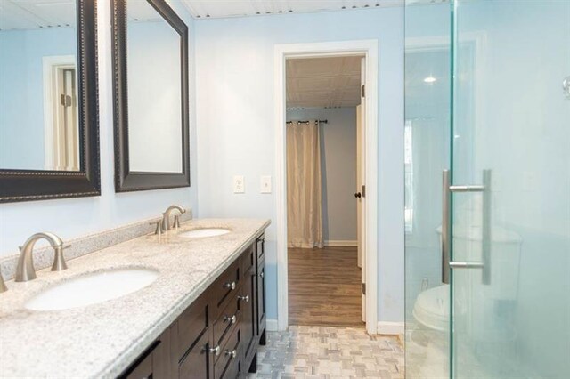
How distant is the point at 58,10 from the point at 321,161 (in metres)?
4.07

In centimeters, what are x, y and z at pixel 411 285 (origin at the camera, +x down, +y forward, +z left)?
(52, 166, -68)

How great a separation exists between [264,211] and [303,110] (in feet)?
10.1

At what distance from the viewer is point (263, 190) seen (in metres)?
2.25

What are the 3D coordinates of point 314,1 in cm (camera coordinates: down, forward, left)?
(-124, 202, -20)

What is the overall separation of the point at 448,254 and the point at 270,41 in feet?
6.05

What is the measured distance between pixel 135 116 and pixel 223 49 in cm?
101

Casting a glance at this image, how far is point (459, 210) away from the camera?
111 centimetres

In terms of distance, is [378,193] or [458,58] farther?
[378,193]

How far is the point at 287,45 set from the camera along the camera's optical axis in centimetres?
218

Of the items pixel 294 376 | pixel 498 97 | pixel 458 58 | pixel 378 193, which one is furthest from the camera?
pixel 378 193

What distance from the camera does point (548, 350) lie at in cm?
134

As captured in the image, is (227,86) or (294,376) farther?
(227,86)

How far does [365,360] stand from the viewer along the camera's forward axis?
1.91 metres

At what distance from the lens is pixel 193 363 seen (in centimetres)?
89

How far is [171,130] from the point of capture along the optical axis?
1.89 meters

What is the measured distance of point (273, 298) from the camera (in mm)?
2281

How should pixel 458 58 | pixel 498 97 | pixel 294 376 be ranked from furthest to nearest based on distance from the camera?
1. pixel 294 376
2. pixel 498 97
3. pixel 458 58

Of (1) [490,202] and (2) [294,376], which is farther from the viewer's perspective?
(2) [294,376]

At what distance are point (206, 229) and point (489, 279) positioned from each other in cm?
143

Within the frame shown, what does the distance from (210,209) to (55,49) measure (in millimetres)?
1402

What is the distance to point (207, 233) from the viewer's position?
1.78 meters

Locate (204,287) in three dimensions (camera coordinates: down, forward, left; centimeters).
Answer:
(27, 86, 23)
